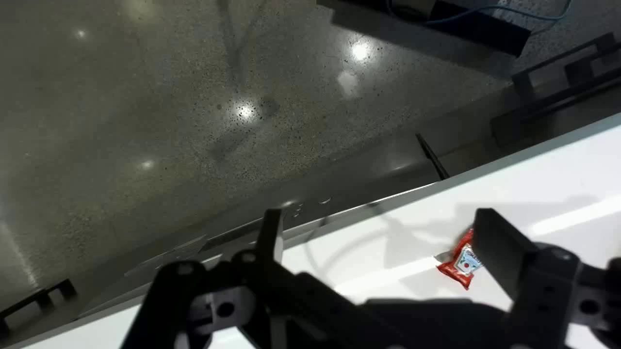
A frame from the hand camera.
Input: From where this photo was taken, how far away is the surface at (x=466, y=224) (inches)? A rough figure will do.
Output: 14 in
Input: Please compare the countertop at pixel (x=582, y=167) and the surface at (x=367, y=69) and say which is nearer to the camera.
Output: the countertop at pixel (x=582, y=167)
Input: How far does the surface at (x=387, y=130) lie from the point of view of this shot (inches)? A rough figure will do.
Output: 47 in
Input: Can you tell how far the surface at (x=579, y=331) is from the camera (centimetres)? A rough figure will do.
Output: 37 cm
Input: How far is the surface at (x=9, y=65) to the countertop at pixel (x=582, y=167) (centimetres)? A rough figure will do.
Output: 200 cm
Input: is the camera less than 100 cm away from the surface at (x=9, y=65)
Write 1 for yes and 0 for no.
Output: 0
